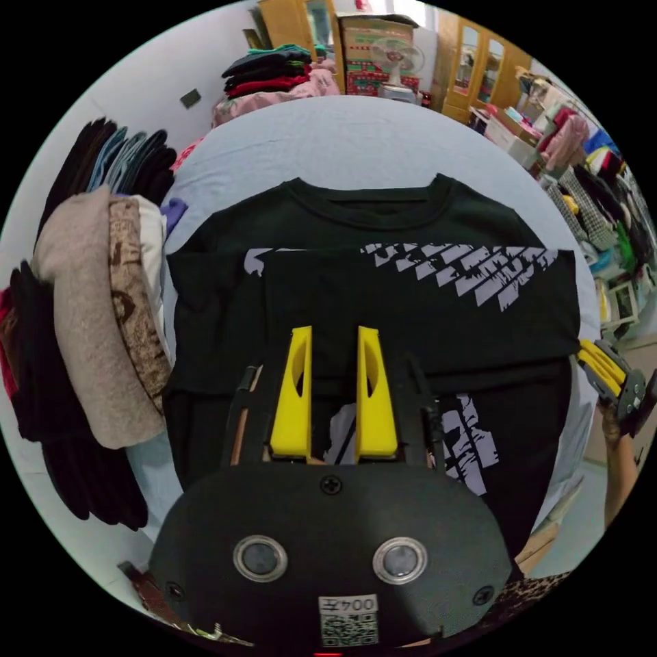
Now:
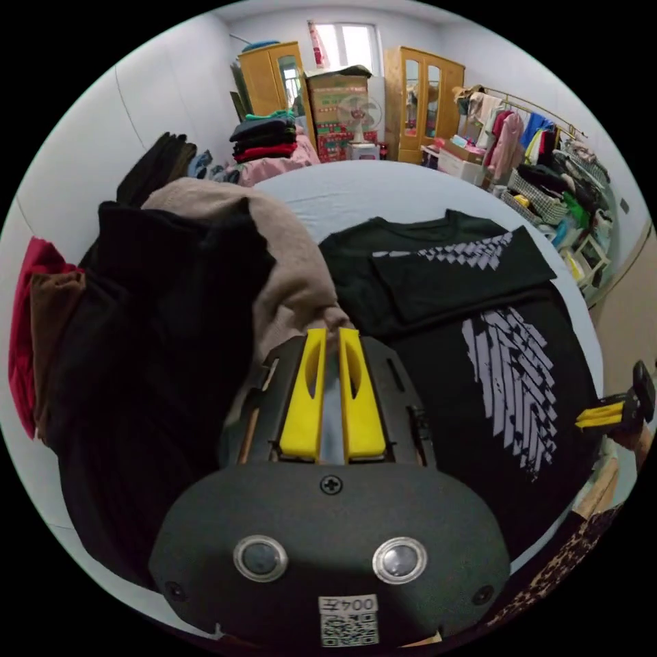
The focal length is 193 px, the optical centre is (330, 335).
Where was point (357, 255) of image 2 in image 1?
[228, 253]
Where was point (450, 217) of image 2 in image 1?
[438, 188]
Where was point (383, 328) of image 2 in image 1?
[207, 384]
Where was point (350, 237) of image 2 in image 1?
[236, 219]
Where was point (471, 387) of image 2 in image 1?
hidden
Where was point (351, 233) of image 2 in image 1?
[241, 211]
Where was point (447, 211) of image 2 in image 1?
[437, 178]
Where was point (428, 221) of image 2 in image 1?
[390, 190]
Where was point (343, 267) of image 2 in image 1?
[199, 276]
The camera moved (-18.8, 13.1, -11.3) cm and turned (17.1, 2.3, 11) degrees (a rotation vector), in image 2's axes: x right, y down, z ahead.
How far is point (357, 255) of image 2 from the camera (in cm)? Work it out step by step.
Same point in image 1: (228, 253)
Lens distortion: too large to triangulate
Depth by eye ≈ 32.2 cm
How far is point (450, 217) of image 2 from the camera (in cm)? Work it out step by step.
Same point in image 1: (438, 188)
Lens distortion: too large to triangulate
Depth by eye ≈ 35.7 cm
